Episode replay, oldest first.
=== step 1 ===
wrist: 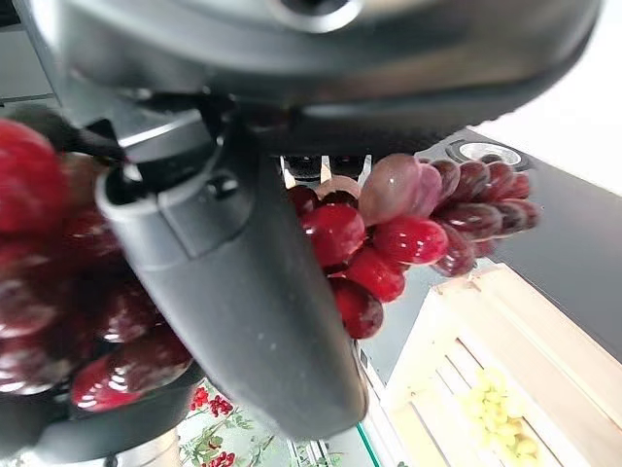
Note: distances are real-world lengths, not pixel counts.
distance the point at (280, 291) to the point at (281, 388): 3.1 cm
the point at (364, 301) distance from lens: 9.8 cm
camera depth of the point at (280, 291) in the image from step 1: 6.5 cm
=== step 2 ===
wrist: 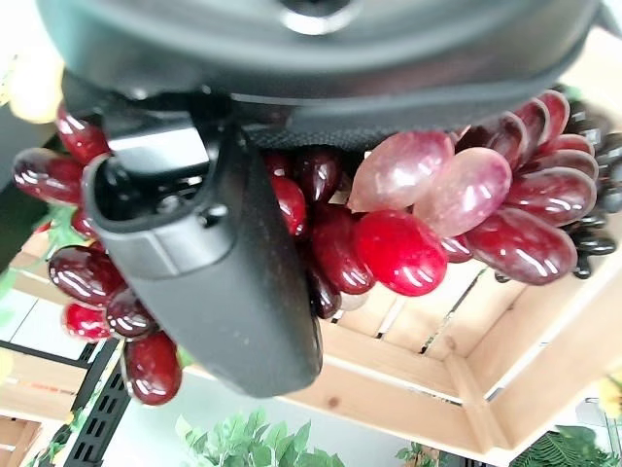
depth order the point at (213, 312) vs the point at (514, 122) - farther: The point at (514, 122)
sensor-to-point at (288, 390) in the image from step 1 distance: 7.9 cm
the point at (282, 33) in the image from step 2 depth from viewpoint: 4.1 cm
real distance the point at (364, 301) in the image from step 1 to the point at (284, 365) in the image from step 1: 3.6 cm
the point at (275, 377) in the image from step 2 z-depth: 8.3 cm
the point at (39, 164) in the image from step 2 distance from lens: 9.4 cm
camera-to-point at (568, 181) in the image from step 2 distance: 8.3 cm
